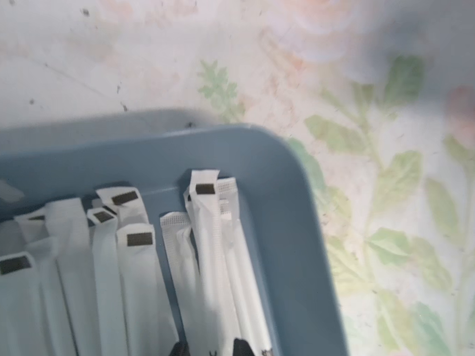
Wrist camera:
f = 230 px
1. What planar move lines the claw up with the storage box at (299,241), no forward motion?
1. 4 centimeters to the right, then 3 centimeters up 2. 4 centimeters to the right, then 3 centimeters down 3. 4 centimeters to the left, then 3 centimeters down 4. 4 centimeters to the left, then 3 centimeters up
1
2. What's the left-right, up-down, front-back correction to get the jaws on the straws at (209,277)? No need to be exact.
0 centimeters to the left, then 2 centimeters up, then 2 centimeters forward
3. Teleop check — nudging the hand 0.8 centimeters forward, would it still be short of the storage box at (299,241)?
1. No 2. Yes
2
